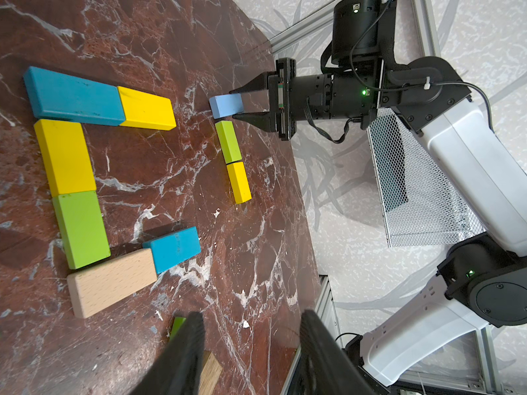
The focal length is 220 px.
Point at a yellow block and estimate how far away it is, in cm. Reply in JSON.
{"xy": [147, 109], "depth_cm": 22.4}
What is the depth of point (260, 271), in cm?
38.9
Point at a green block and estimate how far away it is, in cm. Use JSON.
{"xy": [79, 217], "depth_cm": 16.0}
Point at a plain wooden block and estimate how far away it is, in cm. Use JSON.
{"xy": [98, 285], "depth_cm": 16.2}
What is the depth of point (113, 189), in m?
0.197
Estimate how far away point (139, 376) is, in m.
0.190
